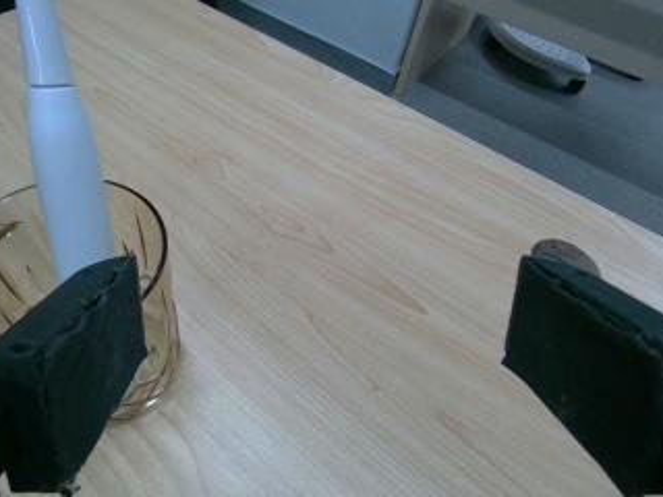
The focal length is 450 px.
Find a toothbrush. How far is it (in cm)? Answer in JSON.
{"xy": [63, 156], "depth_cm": 16.0}
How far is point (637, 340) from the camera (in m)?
0.064
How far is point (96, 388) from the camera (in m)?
0.074
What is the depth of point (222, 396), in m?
0.240
